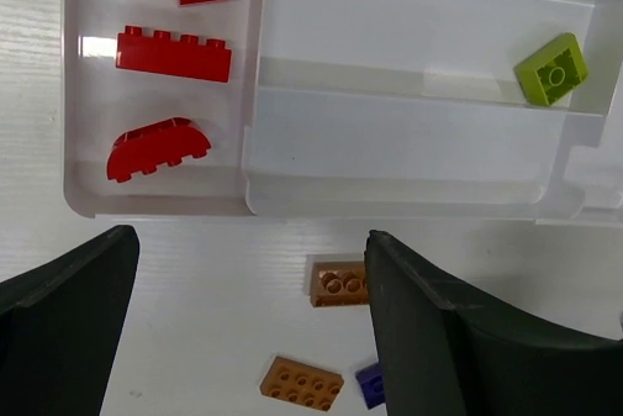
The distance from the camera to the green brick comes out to thirty-five centimetres.
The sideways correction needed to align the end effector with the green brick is twenty-one centimetres to the right.
